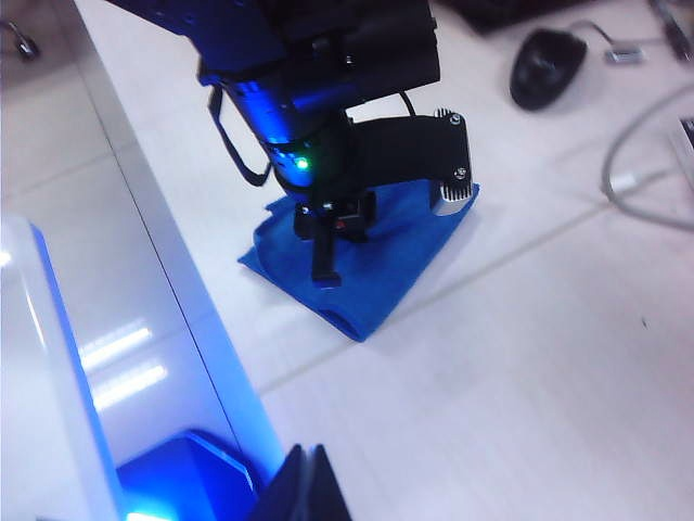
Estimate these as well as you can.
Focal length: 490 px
The black mouse less wide than 3 cm?
1. Yes
2. No
2
How far from the camera would you say the rag is?
1. 22.9 cm
2. 40.3 cm
3. 71.0 cm
4. 13.0 cm
2
Could you tell me how long the black mouse is in the real world?
1. 1.0 cm
2. 9.4 cm
3. 2.2 cm
4. 4.5 cm
2
